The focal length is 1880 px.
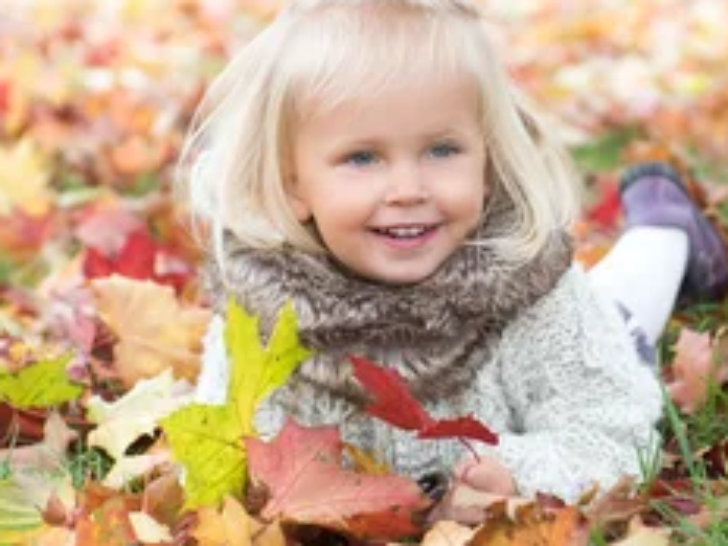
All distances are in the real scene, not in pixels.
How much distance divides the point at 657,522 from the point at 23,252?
68.7 inches

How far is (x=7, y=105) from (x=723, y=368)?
2665 millimetres

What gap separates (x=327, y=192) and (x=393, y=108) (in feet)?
0.47

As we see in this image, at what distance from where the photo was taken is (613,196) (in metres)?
3.72

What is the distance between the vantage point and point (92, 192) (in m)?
4.14

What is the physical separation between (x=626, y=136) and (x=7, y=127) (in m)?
1.54

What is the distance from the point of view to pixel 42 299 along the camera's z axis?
132 inches

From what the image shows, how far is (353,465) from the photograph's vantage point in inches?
98.0

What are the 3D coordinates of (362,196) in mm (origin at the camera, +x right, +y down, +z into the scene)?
(-2, -101, 2487)

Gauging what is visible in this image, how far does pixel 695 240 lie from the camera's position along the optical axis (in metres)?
3.08

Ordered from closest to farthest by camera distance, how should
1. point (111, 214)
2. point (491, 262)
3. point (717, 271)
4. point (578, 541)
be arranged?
point (578, 541) → point (491, 262) → point (717, 271) → point (111, 214)

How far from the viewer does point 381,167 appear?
250cm

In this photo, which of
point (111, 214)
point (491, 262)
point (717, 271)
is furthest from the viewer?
point (111, 214)

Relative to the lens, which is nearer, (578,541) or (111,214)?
(578,541)

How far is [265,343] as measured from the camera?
2533 millimetres

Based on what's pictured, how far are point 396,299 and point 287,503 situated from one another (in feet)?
1.20

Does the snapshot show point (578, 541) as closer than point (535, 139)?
Yes

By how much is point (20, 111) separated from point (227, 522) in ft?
9.06

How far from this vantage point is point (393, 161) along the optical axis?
250cm

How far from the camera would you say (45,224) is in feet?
12.4

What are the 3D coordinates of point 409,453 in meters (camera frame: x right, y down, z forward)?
(0.06, 0.25, 2.59)

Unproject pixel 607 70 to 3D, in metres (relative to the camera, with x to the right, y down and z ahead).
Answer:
(0.69, -0.57, 5.28)
